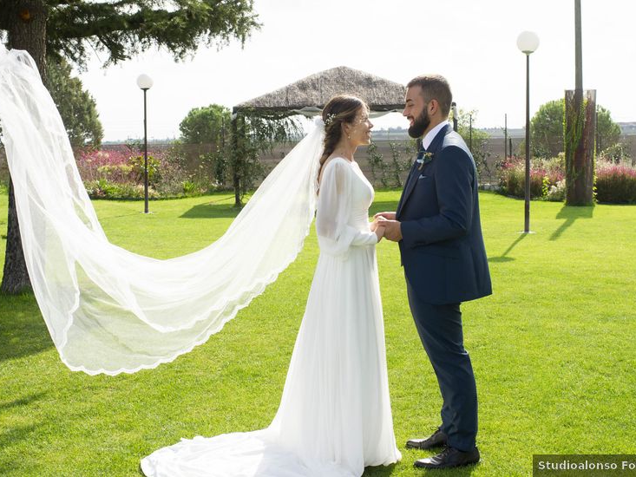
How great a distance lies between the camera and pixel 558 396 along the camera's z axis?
5411mm

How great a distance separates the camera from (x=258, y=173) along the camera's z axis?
71.0 feet

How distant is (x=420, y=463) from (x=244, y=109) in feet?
60.1

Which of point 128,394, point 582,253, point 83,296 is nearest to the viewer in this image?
point 83,296

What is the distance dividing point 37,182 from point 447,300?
2685mm

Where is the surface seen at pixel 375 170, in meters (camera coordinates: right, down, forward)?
(2.17, -2.59, 27.93)

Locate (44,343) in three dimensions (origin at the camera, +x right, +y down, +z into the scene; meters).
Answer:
(-2.62, 1.00, 6.95)

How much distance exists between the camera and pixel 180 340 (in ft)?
15.6

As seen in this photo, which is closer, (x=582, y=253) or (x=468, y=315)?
(x=468, y=315)

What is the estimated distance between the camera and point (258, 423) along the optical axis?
195 inches

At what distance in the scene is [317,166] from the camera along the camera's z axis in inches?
194

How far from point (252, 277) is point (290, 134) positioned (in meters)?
18.0

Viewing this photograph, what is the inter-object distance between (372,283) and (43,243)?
2.06 m

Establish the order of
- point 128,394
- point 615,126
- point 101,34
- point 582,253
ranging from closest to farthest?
point 128,394 < point 101,34 < point 582,253 < point 615,126

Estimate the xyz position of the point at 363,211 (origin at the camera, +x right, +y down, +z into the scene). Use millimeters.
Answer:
(270, -164, 4396)

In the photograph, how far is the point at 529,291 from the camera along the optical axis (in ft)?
29.6

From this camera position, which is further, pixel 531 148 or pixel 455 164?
pixel 531 148

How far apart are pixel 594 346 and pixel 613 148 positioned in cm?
2411

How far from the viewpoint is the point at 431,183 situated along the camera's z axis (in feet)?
13.6

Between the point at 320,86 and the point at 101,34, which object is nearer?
the point at 101,34

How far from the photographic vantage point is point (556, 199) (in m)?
21.7

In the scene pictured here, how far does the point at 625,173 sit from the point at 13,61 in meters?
19.3

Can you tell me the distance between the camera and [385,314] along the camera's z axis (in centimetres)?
808
